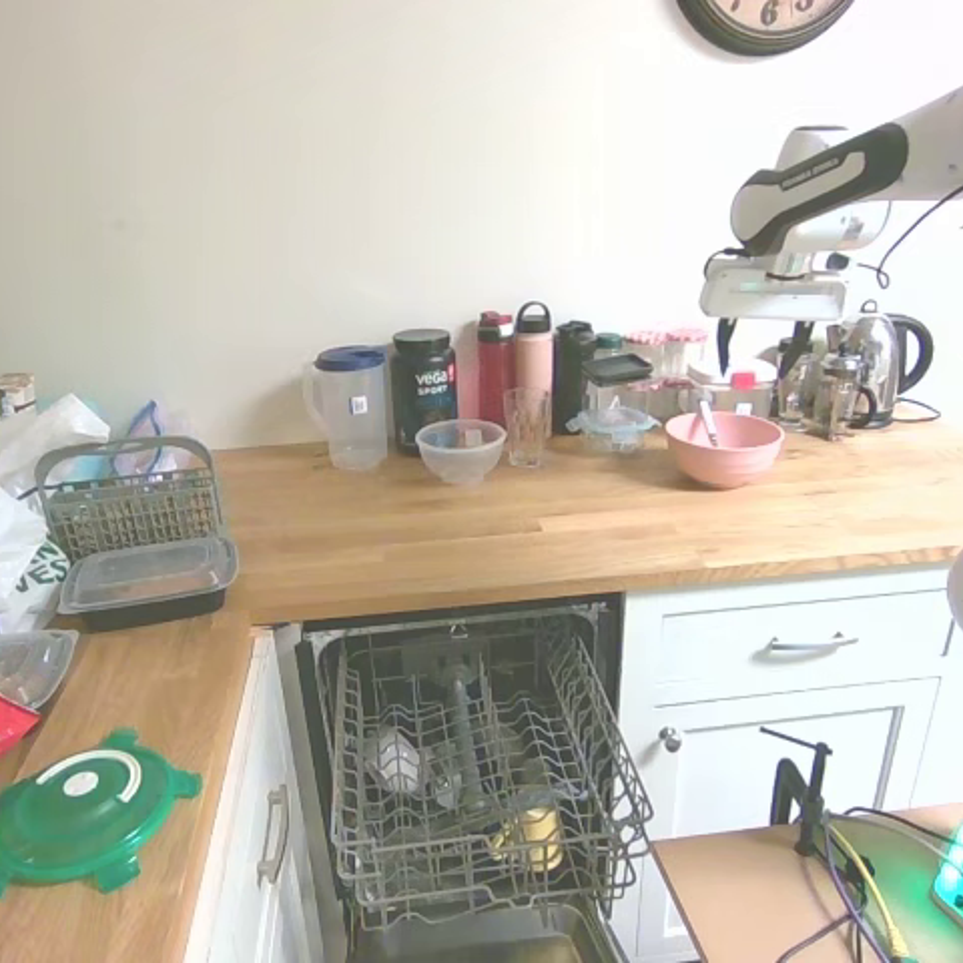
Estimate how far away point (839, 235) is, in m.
0.920
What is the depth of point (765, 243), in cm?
91.9
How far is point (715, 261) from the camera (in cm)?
108.0
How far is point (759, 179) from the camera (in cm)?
91.0
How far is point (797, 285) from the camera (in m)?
1.080
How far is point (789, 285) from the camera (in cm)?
108.0
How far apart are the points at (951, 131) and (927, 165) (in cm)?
3.2
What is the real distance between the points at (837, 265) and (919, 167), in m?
0.319
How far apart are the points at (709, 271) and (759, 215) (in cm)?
18.2
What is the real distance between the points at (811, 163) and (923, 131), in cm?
11.8
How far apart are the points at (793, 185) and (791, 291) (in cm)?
25.7
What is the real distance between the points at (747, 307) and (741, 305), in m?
0.009
